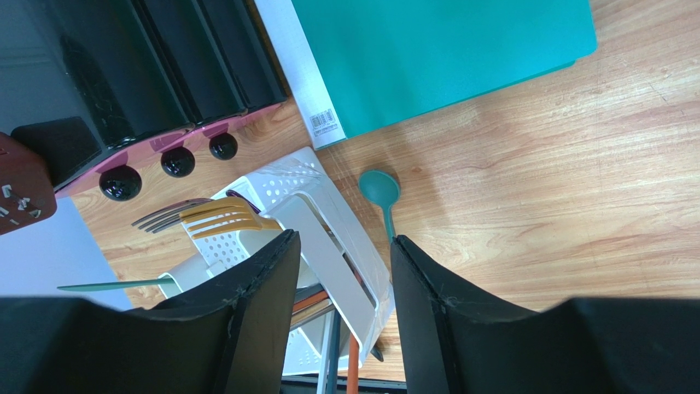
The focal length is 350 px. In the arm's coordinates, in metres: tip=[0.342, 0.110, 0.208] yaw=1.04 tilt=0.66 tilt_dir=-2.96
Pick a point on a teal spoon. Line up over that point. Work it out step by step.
Teal spoon: pixel (380, 189)
Going straight down, the gripper lands at: (448, 138)
Offset right in the image ≈ -0.058 m
Offset up in the image ≈ -0.055 m
Image right, in the arm's axes = (cos(yaw), sin(yaw)) = (cos(1.04), sin(1.04)) = (0.506, 0.862)
Image up, in the arm's axes = (-sin(yaw), cos(yaw)) = (-0.862, 0.506)
Move = offset right × image right + offset up × image up = -0.058 × (0.506, 0.862) + (-0.055) × (-0.862, 0.506) = (0.018, -0.078) m
Target = tip + move = (0.342, 0.110) + (0.018, -0.078) = (0.360, 0.032) m
Length of the move = √(0.018² + (-0.078)²) = 0.080 m
Lined up to begin with (within 0.02 m)? 0.080 ≥ 0.02, so no
